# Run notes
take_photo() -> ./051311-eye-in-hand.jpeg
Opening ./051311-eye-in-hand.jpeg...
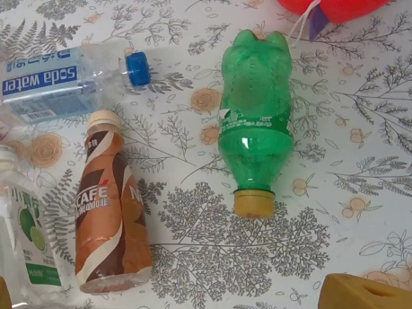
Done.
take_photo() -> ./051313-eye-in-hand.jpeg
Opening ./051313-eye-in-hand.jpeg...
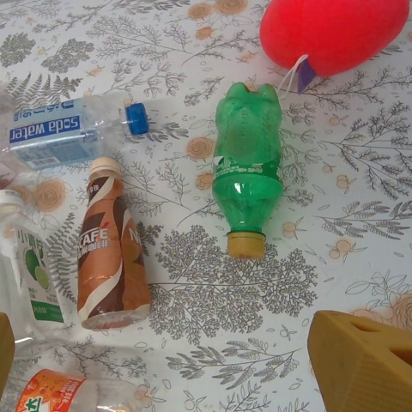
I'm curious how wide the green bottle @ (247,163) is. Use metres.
0.052
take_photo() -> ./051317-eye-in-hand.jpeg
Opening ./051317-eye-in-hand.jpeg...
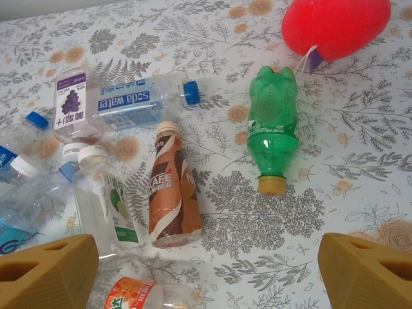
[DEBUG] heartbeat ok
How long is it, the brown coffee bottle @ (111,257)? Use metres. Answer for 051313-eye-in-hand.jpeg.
0.163
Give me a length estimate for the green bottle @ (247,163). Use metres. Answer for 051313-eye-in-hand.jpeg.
0.155
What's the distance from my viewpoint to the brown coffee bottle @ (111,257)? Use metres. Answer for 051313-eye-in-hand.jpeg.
0.275
